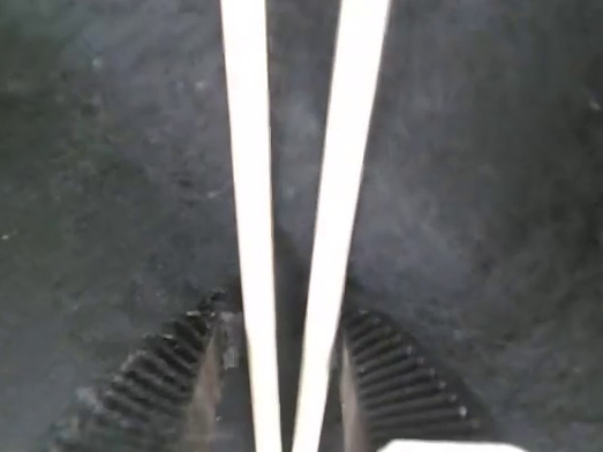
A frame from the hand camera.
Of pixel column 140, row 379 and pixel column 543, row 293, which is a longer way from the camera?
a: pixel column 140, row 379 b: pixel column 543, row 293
b
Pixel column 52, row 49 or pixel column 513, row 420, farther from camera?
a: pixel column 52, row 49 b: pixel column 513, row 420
b
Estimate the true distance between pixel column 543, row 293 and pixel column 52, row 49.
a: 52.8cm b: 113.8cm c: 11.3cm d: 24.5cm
c
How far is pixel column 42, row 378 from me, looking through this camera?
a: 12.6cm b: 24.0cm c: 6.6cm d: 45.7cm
a
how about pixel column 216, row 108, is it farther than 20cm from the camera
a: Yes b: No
b
